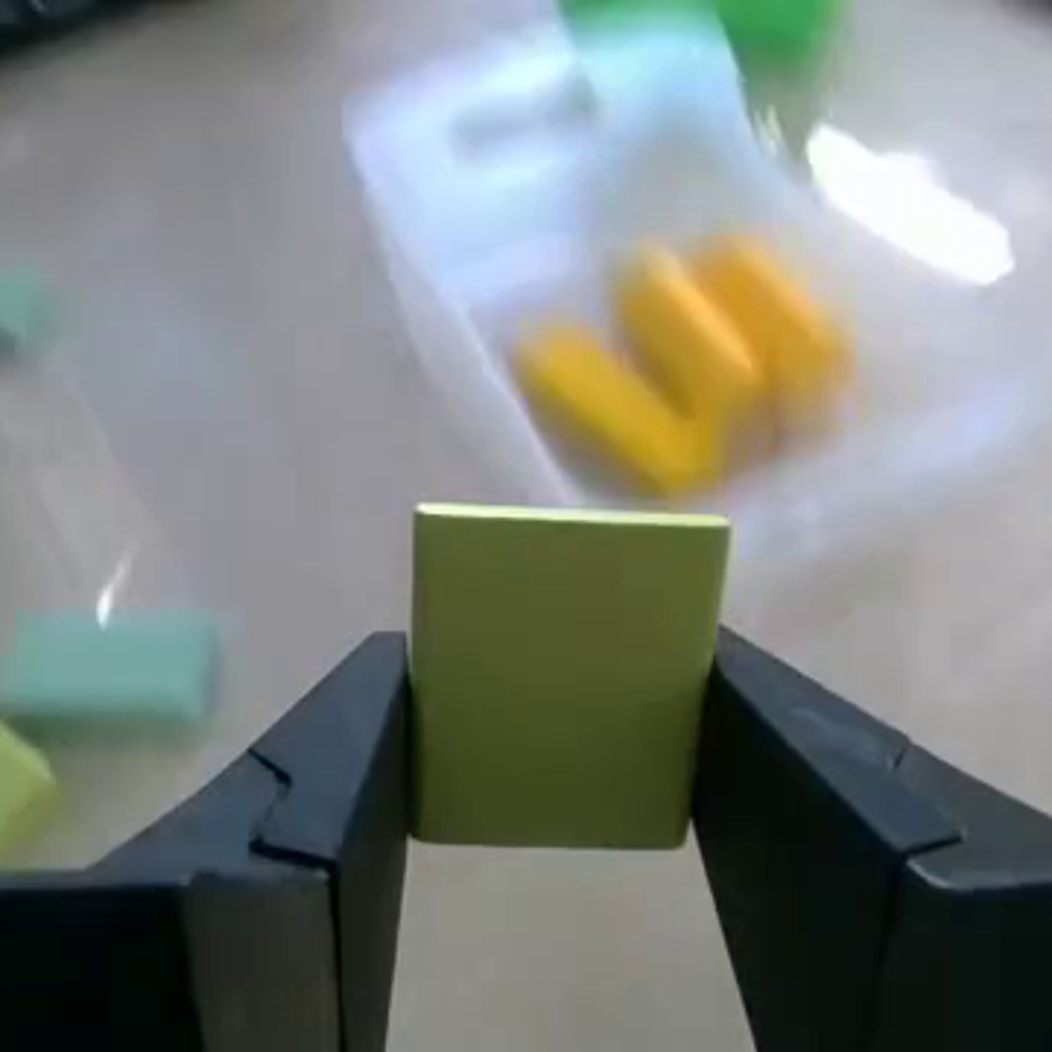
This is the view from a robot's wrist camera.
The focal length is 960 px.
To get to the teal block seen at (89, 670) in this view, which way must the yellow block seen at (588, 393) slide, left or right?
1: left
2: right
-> 1: left
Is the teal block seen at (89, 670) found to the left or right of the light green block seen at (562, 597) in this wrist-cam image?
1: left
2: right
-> 1: left
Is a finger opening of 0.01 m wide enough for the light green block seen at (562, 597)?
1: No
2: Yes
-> 1: No
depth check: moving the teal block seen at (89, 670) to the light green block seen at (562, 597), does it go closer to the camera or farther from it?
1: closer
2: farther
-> 1: closer
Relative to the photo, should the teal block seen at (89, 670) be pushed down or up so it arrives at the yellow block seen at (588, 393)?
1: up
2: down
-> 1: up
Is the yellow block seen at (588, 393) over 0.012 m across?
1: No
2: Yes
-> 2: Yes
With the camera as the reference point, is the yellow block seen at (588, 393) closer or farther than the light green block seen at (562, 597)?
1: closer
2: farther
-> 2: farther
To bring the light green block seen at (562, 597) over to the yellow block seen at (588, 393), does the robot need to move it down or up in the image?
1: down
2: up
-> 2: up
